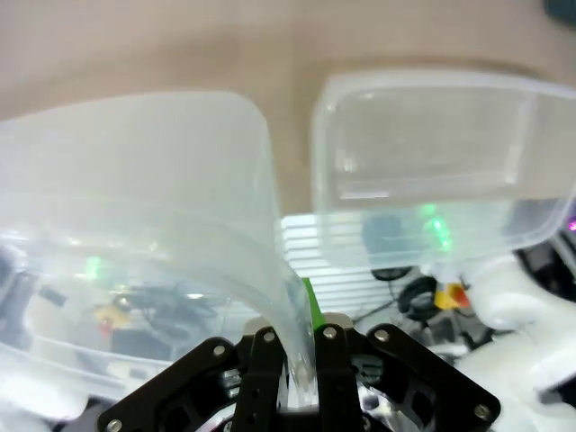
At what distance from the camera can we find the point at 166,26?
269 mm

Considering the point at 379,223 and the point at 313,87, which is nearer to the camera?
the point at 313,87

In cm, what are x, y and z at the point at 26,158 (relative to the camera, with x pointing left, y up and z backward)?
(36.2, 8.9, -34.2)

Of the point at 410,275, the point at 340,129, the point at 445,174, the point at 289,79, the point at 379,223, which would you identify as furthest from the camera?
the point at 410,275

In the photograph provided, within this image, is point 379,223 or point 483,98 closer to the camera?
point 483,98

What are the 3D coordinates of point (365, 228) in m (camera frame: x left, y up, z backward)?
(-0.109, -0.007, -0.453)

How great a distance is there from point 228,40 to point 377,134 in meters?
0.194

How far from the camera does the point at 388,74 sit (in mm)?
311

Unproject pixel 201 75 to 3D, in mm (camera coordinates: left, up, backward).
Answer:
(90, 153, -307)

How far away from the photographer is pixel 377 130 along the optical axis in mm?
354

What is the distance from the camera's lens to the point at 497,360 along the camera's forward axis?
0.353m

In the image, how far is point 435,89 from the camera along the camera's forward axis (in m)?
0.320

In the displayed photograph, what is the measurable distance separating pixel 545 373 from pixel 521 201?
0.268 meters

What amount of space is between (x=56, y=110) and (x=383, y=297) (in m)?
0.787

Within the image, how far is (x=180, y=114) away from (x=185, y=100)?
17 millimetres

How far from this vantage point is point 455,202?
1.403 ft

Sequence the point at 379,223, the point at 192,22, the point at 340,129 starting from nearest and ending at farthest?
the point at 192,22 < the point at 340,129 < the point at 379,223

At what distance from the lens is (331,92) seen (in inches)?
12.78

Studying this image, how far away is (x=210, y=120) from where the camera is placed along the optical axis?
328 millimetres

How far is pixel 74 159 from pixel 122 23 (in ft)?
0.579

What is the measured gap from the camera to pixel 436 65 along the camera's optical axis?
0.989 feet

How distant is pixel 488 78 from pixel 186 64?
0.338 m

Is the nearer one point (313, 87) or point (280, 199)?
point (313, 87)
